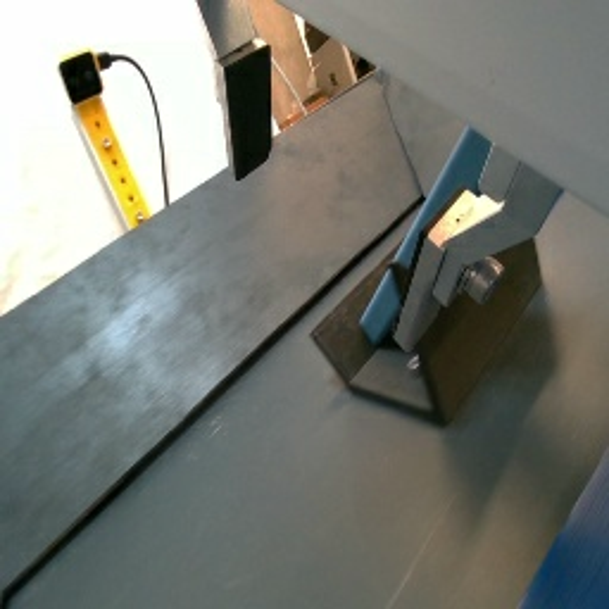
The camera is separated from pixel (155, 220) by 46cm.
How much farther pixel (393, 167) is than pixel (55, 386) from the camera: 18cm.
Along the camera's viewing axis, pixel (391, 410) is 23cm out.
